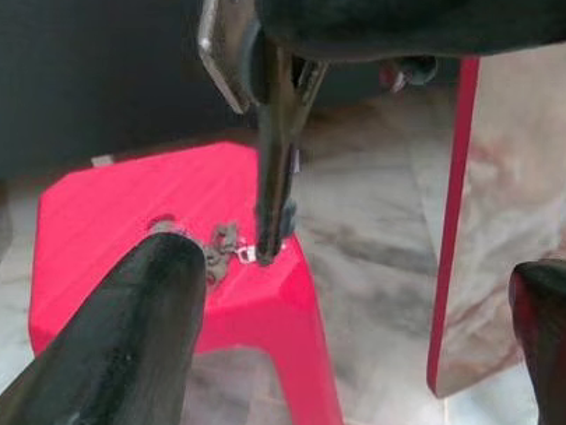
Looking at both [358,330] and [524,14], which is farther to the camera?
[358,330]

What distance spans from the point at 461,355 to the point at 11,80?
0.810 metres

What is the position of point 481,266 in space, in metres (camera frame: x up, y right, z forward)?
(-0.053, 0.195, 0.544)

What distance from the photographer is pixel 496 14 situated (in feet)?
0.213

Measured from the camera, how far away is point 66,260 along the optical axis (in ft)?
2.002

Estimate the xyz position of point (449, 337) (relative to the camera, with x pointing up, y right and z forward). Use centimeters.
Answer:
(-13.5, 17.9, 59.5)

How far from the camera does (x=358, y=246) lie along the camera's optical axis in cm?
121.6

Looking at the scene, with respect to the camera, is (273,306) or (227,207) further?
(227,207)

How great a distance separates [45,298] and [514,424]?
73.4 cm

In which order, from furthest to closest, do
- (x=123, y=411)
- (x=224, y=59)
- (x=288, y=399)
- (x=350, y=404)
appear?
(x=350, y=404)
(x=288, y=399)
(x=224, y=59)
(x=123, y=411)

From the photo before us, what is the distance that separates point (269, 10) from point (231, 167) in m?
0.620

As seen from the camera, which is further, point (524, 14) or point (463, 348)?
point (463, 348)

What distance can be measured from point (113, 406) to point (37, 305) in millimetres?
558

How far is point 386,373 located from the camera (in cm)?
97.1

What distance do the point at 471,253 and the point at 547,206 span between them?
0.295 ft

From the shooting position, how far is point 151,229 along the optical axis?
2.071ft

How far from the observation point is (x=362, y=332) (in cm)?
104.5

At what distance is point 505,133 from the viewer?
17.72 inches

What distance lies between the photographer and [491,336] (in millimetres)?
636

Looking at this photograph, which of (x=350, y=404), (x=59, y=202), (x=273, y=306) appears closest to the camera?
(x=273, y=306)

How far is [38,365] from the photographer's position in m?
0.065

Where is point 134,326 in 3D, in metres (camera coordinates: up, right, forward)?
(-0.014, -0.018, 0.070)
